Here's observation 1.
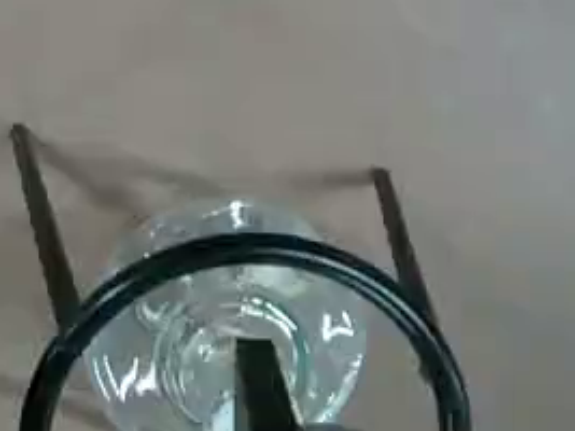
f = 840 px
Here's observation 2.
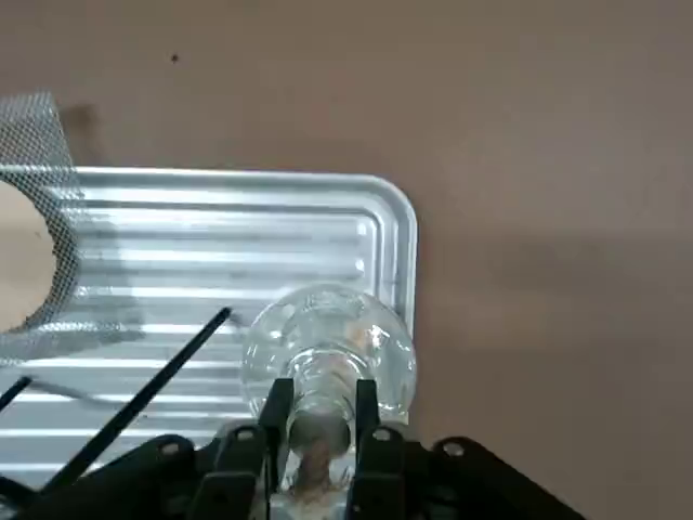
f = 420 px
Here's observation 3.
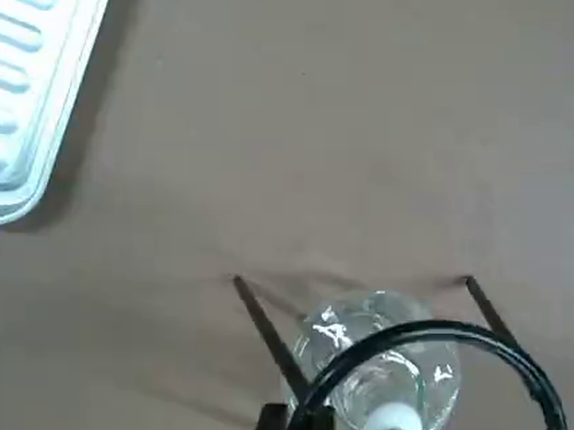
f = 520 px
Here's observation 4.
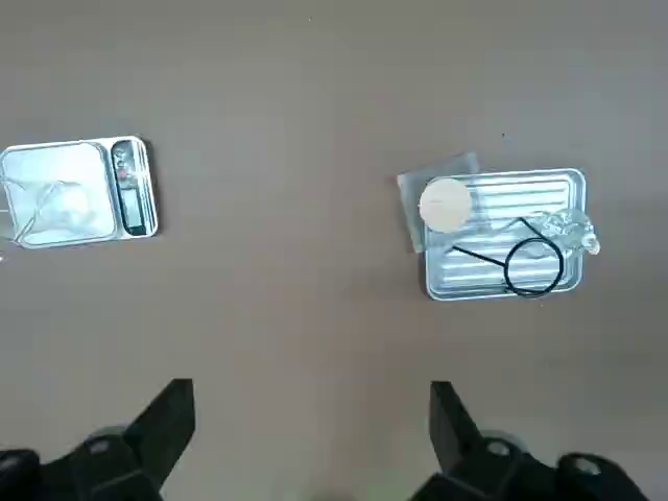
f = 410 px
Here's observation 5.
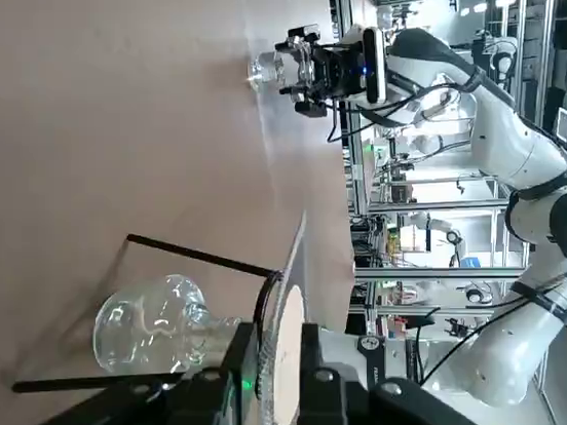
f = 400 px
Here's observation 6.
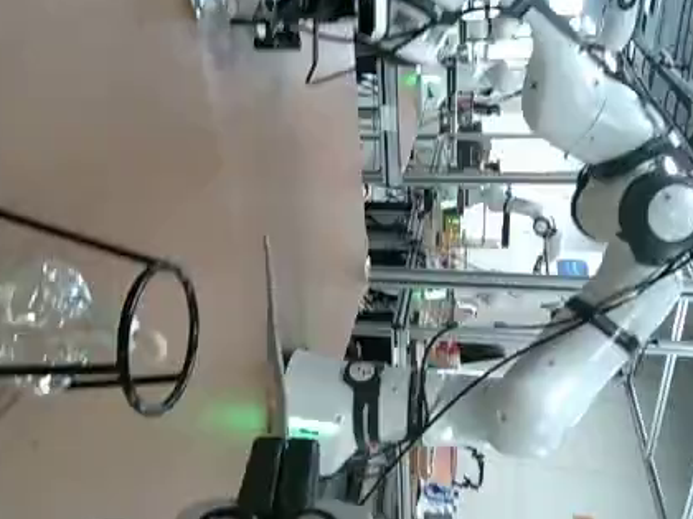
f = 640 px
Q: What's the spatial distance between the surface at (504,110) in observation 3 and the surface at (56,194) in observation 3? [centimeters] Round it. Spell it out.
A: Twenty-two centimetres
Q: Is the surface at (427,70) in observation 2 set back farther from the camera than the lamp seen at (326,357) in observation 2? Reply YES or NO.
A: YES
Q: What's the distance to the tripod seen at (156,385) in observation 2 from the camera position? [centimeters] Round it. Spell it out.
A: Twenty-two centimetres
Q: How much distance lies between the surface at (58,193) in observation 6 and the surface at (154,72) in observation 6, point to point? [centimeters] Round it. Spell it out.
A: Seventeen centimetres
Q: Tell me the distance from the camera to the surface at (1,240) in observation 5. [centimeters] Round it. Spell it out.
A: Twenty-one centimetres
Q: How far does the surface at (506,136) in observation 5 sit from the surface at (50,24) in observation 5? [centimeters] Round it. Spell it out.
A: Seventy-two centimetres
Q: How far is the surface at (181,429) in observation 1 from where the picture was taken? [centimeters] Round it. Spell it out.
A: Twenty-two centimetres
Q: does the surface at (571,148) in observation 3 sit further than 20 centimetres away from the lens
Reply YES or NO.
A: YES
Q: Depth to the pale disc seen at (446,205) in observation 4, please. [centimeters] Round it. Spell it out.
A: Sixty-two centimetres
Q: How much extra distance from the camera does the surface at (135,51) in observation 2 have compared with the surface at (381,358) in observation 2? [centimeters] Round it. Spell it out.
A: Three centimetres
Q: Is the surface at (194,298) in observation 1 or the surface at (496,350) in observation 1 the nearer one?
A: The surface at (194,298) in observation 1
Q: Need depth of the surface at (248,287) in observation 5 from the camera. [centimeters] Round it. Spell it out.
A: Fifty-one centimetres
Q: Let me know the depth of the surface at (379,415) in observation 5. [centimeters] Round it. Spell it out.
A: Ten centimetres
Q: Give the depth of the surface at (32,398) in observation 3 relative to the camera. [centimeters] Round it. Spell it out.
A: Twenty-seven centimetres
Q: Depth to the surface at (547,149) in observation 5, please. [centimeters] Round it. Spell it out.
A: Seventy-one centimetres
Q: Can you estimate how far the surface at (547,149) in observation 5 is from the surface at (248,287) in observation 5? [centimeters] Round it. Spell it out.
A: Sixty-one centimetres
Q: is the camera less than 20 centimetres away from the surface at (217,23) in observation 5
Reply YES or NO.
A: NO
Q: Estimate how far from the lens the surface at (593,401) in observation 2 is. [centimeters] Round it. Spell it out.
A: Twenty-four centimetres
